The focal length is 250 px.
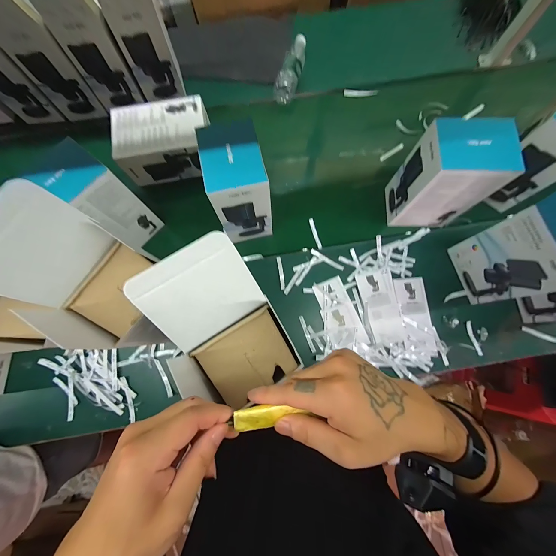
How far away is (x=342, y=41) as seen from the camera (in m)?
0.99

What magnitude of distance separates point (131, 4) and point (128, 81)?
0.605 ft

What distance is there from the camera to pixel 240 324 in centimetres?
38.2

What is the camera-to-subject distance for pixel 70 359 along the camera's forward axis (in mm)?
587

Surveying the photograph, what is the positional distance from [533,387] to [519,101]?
0.94 m

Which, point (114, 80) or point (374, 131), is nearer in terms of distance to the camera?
point (114, 80)

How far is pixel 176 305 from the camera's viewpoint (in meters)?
0.34

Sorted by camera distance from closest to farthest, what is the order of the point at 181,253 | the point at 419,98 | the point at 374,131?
the point at 181,253
the point at 419,98
the point at 374,131

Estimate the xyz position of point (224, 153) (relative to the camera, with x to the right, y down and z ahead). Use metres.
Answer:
(-0.100, -0.231, 0.456)

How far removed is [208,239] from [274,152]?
1.47 meters

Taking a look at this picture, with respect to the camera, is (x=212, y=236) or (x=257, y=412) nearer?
(x=257, y=412)

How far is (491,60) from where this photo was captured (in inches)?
29.77

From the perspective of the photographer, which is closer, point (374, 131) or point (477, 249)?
point (477, 249)

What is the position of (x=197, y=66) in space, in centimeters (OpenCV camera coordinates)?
(-32.0, -84.6, 98.3)

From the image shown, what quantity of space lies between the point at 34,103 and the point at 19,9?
0.24 metres

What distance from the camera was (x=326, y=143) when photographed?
1.54 metres

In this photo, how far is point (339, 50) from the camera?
100.6cm

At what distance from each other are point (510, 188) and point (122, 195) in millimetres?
907

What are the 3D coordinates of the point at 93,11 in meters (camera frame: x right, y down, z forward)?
(-0.399, -0.576, 0.531)

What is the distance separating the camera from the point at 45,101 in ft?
2.29

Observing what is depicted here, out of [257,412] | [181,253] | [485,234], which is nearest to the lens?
[257,412]

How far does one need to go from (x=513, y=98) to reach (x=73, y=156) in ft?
4.10

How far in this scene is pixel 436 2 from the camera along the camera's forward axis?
0.83 m
